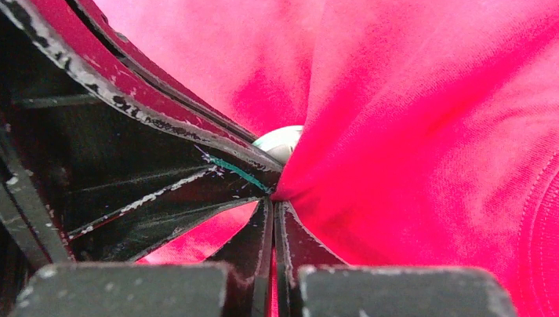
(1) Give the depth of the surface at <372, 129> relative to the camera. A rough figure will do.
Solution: Roughly 5 in from the viewpoint.
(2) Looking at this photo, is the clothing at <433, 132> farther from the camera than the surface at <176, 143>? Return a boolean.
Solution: true
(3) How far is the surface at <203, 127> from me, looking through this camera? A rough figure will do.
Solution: The surface at <203, 127> sits about 4 in away.
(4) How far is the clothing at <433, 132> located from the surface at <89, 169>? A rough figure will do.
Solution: ~5 in
